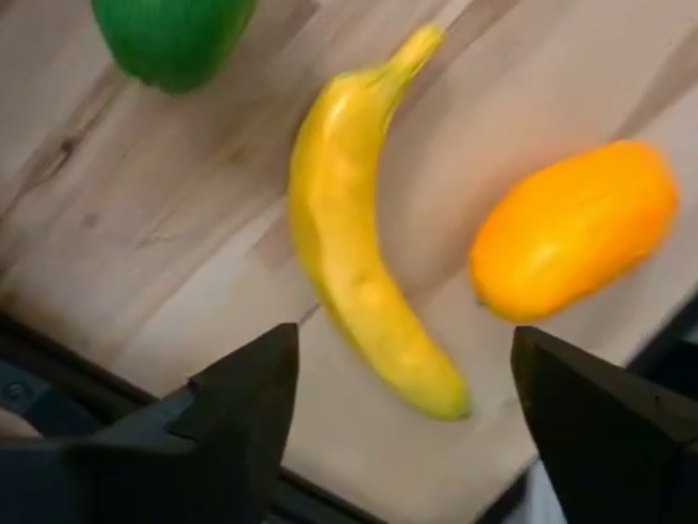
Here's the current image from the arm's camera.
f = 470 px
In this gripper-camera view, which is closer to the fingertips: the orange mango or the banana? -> The banana.
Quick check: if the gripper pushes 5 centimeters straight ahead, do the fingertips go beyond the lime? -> No.
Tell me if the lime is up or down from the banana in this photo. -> Up.
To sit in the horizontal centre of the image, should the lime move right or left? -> Right.
